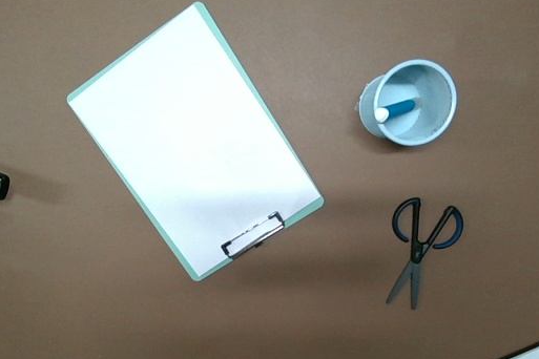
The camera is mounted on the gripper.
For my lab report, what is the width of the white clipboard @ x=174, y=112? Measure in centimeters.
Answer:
About 22.0 centimeters across.
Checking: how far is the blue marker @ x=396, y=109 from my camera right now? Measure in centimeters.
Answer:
Somewhere near 50.2 centimeters.
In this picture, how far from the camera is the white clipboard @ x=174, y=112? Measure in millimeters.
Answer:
Maybe 542 millimeters.
